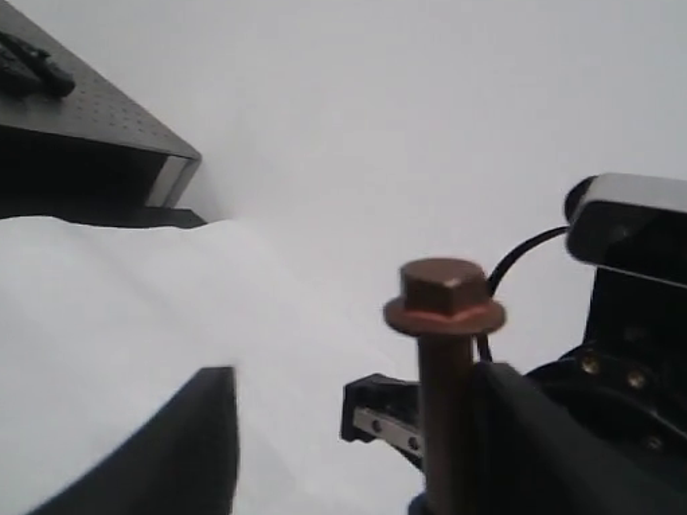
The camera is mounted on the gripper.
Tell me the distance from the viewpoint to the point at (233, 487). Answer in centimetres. 11.8
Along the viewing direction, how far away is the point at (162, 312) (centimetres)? 55.1
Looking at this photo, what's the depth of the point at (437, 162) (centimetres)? 71.0
